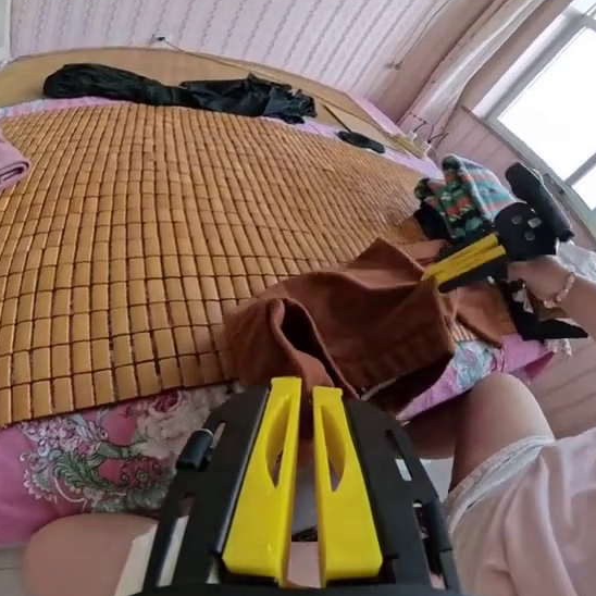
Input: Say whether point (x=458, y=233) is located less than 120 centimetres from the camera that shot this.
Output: Yep.
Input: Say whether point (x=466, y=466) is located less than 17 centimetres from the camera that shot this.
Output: Nope.
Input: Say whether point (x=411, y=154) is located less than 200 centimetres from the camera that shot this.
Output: Yep.
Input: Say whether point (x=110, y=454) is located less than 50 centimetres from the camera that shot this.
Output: Yep.
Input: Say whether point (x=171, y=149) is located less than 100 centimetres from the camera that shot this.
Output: Yep.
